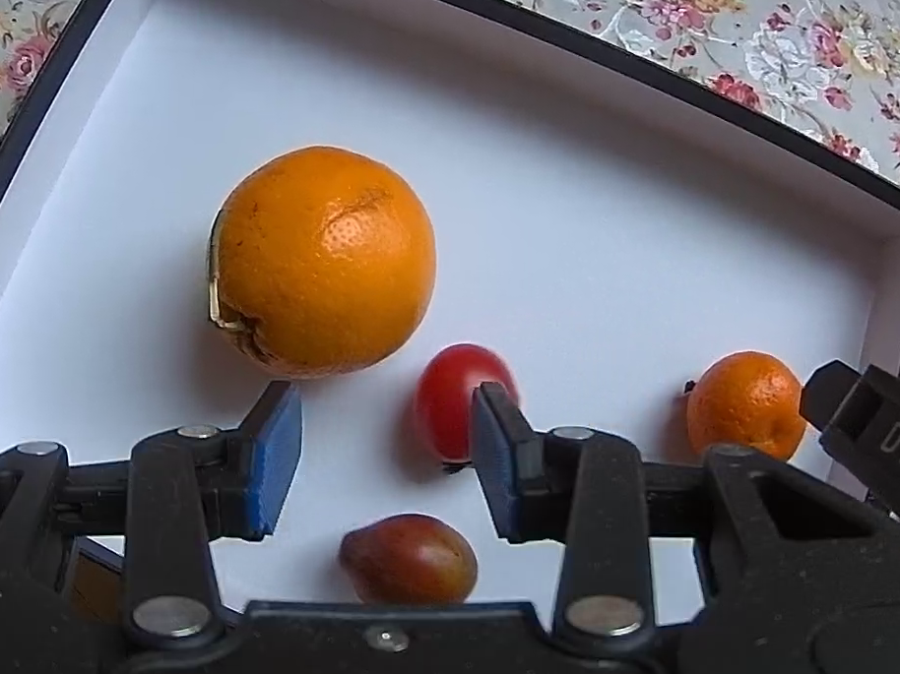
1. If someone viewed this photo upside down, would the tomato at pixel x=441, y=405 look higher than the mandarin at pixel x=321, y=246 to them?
Yes.
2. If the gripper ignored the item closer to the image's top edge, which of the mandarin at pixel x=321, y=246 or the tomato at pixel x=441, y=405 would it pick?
The tomato.
